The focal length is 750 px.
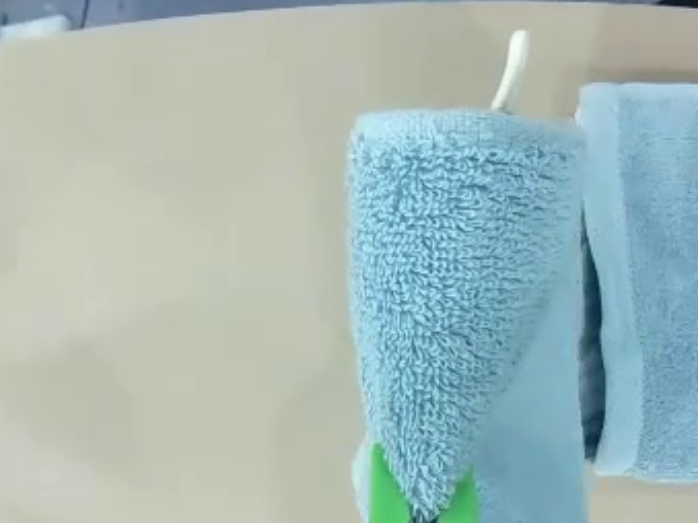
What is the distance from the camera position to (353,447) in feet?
1.37

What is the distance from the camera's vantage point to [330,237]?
16.02 inches

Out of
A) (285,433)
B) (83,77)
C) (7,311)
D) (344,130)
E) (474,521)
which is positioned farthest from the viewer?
(7,311)

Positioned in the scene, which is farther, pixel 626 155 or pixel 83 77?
pixel 83 77

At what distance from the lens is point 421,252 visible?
0.13 meters

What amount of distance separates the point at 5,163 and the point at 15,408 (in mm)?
190

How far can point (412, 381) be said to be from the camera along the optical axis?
12.7 centimetres

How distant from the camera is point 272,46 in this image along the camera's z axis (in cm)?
41.0

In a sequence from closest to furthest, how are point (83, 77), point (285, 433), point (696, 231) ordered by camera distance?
point (696, 231) → point (285, 433) → point (83, 77)

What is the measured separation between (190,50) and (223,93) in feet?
0.12

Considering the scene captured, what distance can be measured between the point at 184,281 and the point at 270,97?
125 millimetres

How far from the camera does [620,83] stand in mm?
333

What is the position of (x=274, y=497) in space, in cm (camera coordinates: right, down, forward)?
(-4.7, 14.5, 44.6)

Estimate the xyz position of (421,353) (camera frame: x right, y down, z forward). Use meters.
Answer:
(0.012, 0.016, 0.126)

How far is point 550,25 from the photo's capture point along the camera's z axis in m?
0.34

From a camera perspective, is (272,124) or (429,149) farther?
(272,124)

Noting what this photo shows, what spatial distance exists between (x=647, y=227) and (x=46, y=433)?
1.473ft

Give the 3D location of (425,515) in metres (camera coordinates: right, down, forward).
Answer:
(0.013, 0.044, 0.124)

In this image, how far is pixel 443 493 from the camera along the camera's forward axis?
12.5 cm

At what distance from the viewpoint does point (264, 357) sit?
43.4cm

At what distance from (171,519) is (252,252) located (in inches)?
7.98

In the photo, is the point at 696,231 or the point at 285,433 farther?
the point at 285,433
